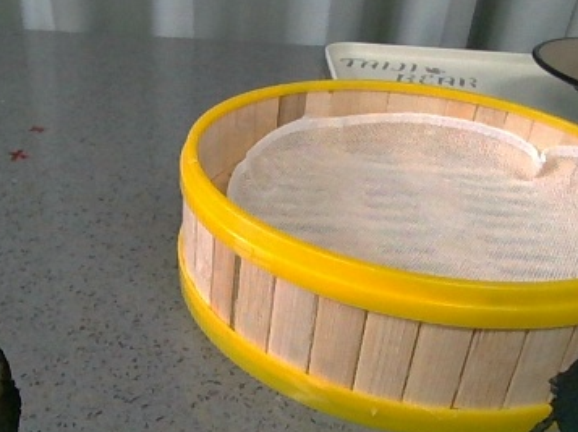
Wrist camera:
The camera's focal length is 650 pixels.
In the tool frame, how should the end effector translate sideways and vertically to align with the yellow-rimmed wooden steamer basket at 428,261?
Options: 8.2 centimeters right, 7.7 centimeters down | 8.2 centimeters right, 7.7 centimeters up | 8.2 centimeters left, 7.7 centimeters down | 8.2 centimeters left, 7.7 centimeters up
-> 8.2 centimeters right, 7.7 centimeters down
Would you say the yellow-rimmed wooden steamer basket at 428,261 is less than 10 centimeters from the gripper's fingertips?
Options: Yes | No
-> No
